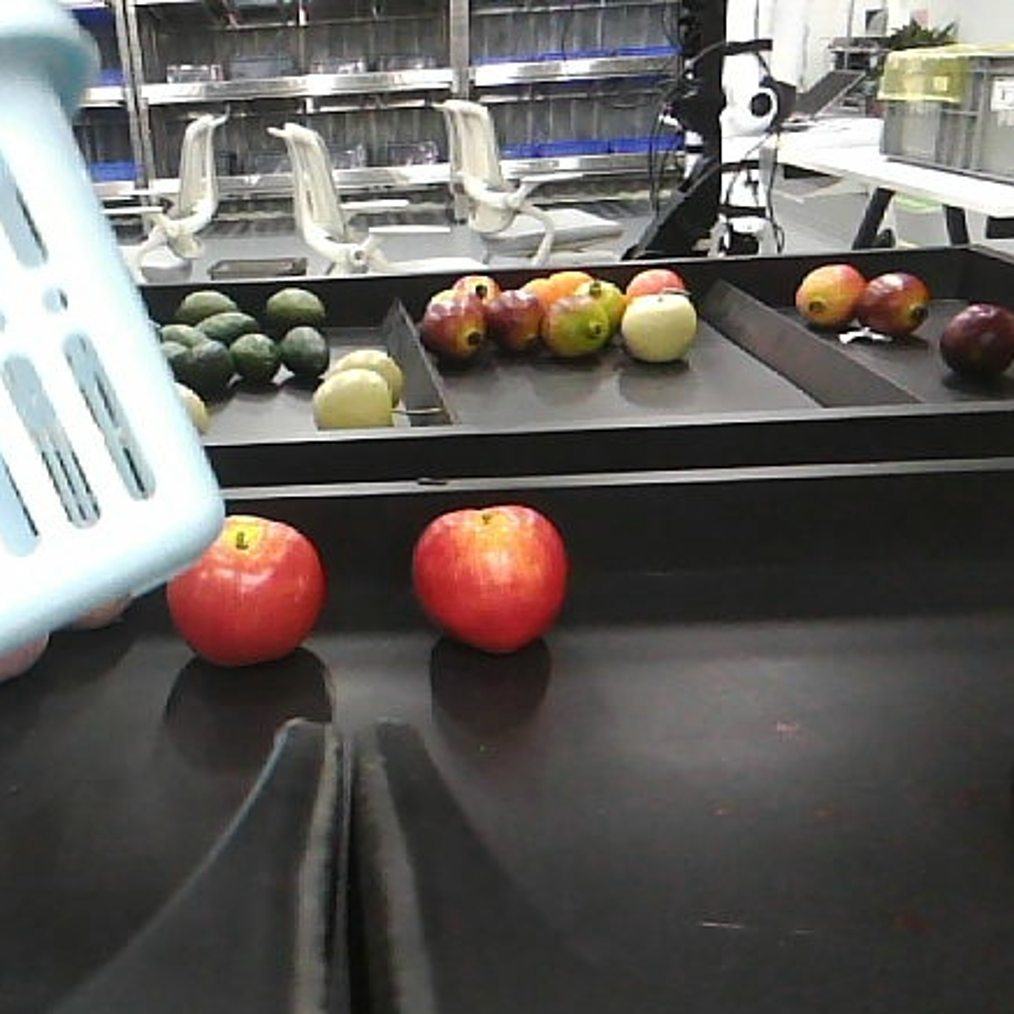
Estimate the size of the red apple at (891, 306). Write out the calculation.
Real size ~ 7.0 cm
Edges: (883, 332), (903, 272)
Size in the image = sqrt((903 - 883)**2 + (332 - 272)**2) = 63 px
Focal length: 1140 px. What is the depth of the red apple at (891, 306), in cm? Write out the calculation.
Depth = focal length * real size / size in the image = 1140 * 7.0 / 63 = 126.7 cm
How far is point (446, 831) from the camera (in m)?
0.09
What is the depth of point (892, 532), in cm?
80.1
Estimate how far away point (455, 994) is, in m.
0.07
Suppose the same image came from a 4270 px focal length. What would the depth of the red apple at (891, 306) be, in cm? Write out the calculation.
Depth = focal length * real size / size in the image = 4270 * 7.0 / 63 = 474.4 cm
